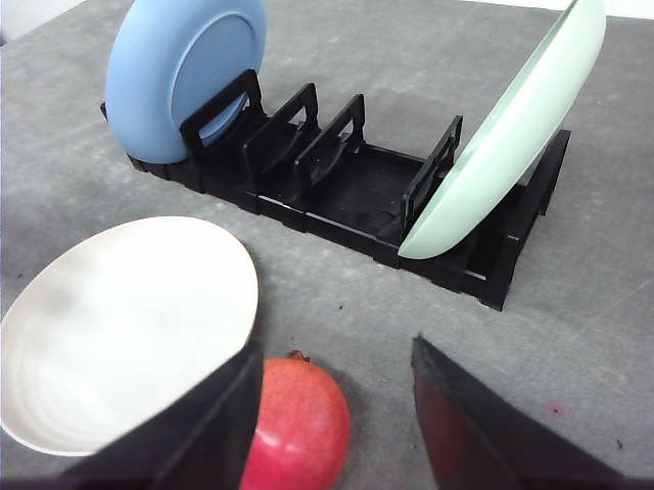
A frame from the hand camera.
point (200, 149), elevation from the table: 4.5 cm
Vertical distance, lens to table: 30.2 cm
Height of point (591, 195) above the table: 0.0 cm
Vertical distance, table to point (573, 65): 17.4 cm
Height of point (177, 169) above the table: 1.8 cm
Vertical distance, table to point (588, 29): 18.2 cm
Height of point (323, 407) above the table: 6.4 cm
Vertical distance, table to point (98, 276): 0.0 cm
